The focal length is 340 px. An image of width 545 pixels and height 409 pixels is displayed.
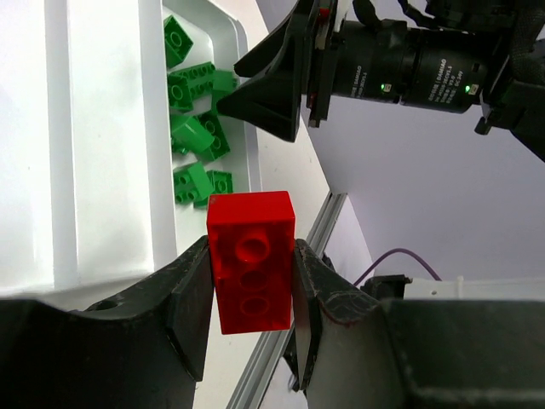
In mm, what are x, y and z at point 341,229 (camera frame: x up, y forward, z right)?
(-44, 668, 150)

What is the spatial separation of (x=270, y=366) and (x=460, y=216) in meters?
0.484

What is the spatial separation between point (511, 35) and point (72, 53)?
308mm

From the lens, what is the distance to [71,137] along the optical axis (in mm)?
229

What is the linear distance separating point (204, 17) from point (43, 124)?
8.58 inches

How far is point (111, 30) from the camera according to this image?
11.10 inches

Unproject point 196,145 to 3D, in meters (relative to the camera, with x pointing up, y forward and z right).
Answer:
(0.055, 0.294, -0.061)

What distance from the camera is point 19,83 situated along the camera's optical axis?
218mm

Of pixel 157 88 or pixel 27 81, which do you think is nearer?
pixel 27 81

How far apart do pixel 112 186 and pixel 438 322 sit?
0.274 m

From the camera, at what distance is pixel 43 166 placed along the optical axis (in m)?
0.224

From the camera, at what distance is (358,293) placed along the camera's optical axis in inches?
3.32

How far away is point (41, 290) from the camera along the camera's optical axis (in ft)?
0.695

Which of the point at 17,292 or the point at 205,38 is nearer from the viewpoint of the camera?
the point at 17,292

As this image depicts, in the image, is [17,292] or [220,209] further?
[17,292]

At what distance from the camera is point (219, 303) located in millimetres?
139

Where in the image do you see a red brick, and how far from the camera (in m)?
(251, 260), 0.127 m

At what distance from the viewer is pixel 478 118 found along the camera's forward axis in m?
0.539
